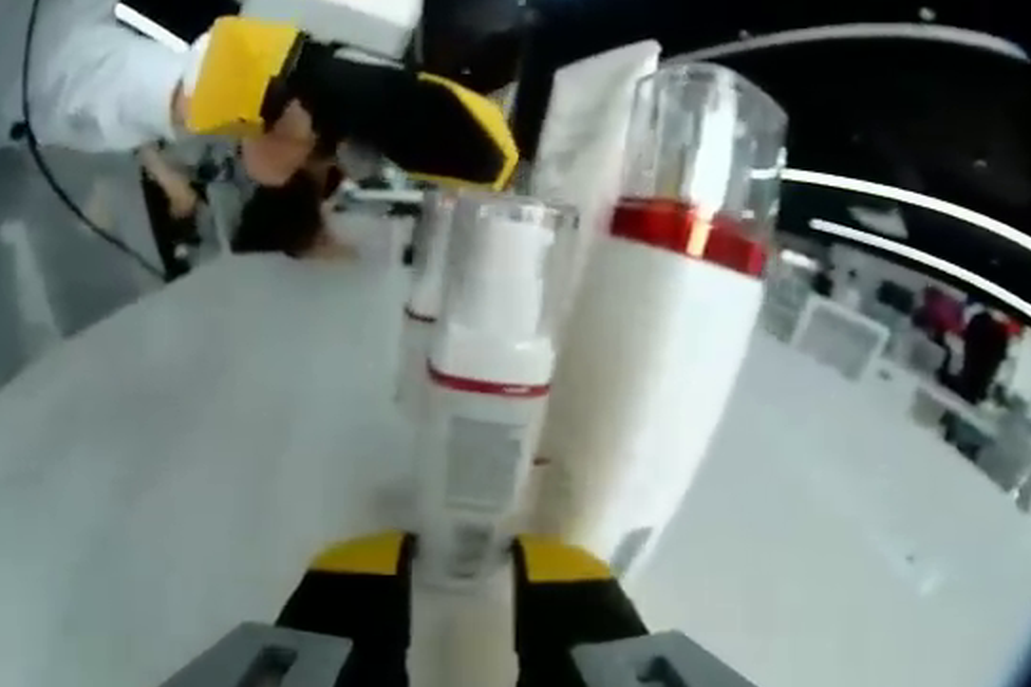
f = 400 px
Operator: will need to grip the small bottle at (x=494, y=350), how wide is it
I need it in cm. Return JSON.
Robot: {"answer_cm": 2.4}
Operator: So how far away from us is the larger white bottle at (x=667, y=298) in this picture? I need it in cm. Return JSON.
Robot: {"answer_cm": 8.2}
